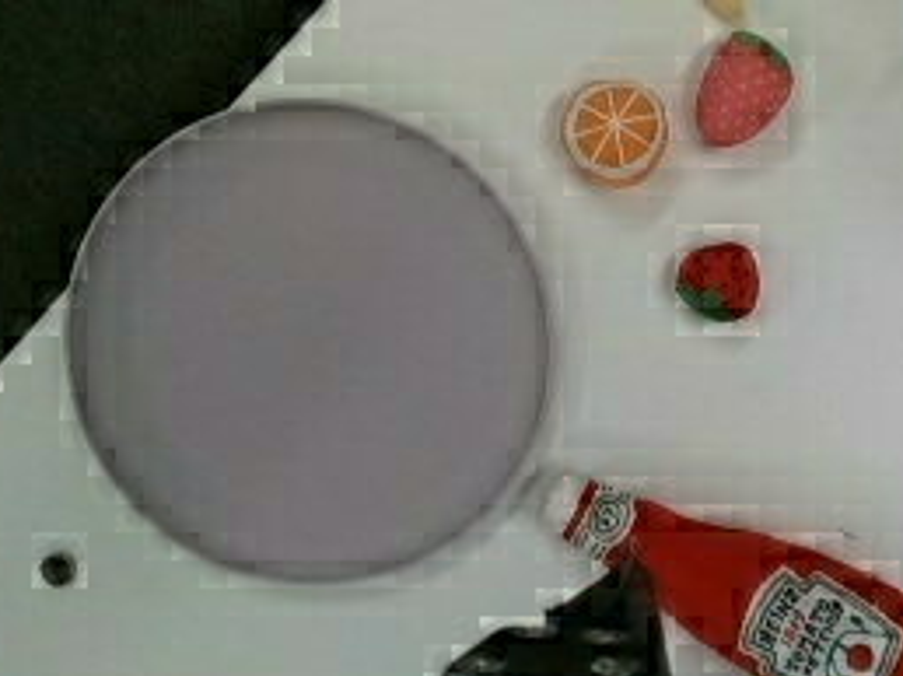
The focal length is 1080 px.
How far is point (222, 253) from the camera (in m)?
0.554
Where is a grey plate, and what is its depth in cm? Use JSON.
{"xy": [309, 345], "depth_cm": 55.9}
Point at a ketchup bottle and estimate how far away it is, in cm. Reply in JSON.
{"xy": [764, 607], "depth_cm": 53.2}
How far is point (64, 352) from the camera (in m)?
0.562
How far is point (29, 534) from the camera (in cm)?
56.0
